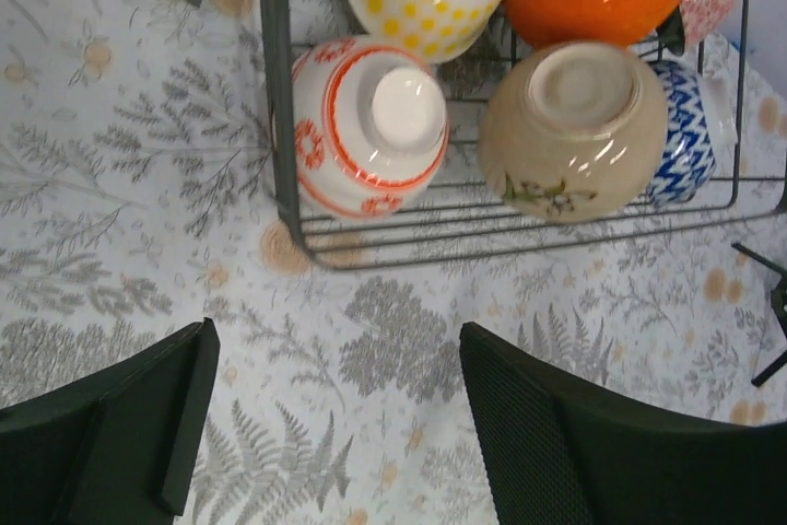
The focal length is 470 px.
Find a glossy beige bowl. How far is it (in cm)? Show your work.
Position in the image: (573, 133)
Edges: (573, 43), (573, 221)
Span in the image = 221 - 43 = 178 px
Real span ~ 10.5 cm
Distance from the camera = focal length * real span / span in the image = 470 * 10.5 / 178 = 27.7 cm
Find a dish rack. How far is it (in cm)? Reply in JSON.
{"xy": [460, 229], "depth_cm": 37.4}
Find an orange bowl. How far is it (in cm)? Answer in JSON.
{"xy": [618, 22], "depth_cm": 28.1}
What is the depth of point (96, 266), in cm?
27.3
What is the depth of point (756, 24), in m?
0.467
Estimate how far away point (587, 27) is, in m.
0.287
